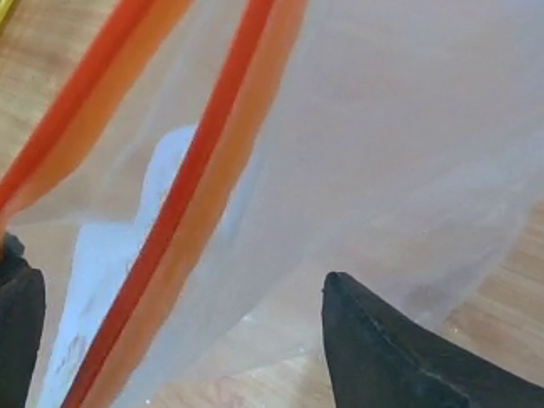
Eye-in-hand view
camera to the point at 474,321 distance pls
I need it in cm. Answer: Approximately 35.0cm.
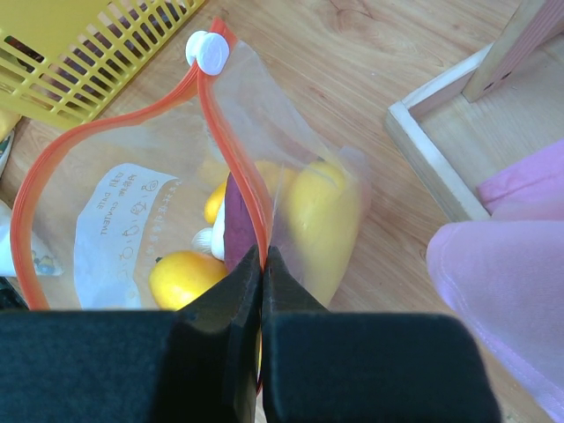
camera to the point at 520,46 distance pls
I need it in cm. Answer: Approximately 29.6cm.
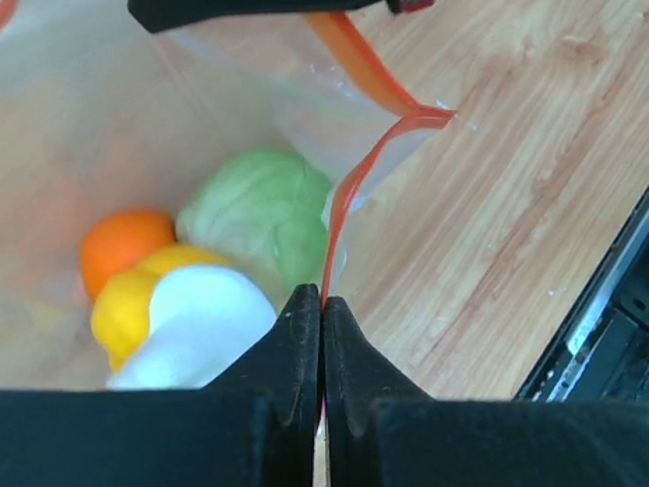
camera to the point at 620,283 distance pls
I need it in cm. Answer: Approximately 42.9cm.
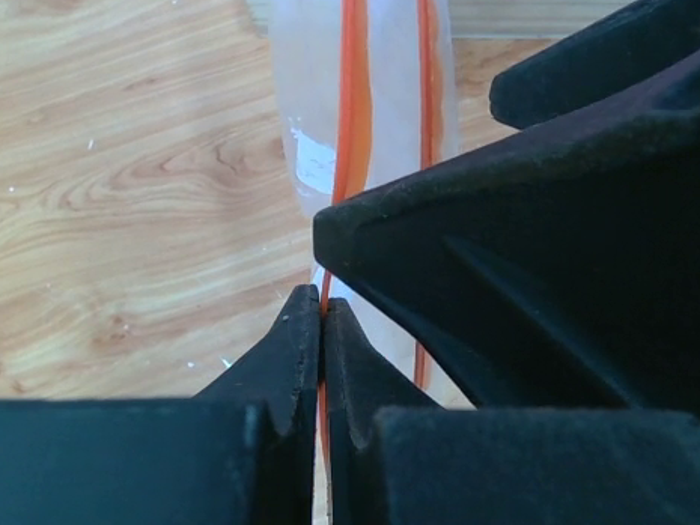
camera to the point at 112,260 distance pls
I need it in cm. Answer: Approximately 39.5cm.
